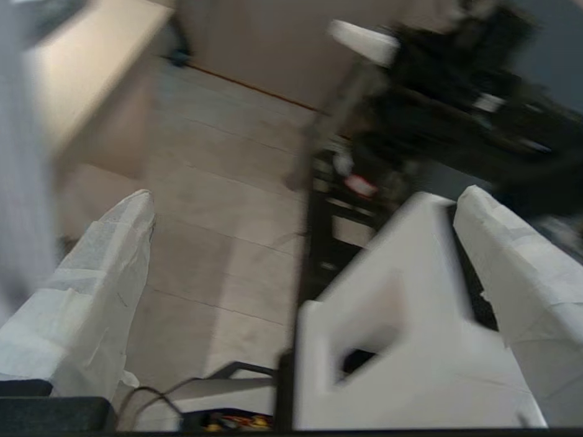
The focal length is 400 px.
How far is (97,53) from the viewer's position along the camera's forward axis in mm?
655

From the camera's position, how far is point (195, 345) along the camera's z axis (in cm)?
130.0

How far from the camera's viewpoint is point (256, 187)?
1856 millimetres

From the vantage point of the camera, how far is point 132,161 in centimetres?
106.3

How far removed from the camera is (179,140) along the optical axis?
1813mm

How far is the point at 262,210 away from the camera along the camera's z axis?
1.80m

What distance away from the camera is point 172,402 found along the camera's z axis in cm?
98.7

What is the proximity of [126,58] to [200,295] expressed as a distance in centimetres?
91.0

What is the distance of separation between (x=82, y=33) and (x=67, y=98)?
18.8 cm

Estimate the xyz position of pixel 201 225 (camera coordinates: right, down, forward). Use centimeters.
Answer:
(-35.6, 2.9, 158.0)

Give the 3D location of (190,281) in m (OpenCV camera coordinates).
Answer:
(-0.360, 0.225, 1.426)

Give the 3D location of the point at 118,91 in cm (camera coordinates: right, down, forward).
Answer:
(-29.0, -21.3, 66.9)

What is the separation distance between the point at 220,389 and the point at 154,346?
0.32m

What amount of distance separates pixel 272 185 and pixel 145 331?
89.9 centimetres

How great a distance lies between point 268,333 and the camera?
55.50 inches

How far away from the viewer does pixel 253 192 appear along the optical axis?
1.84 m
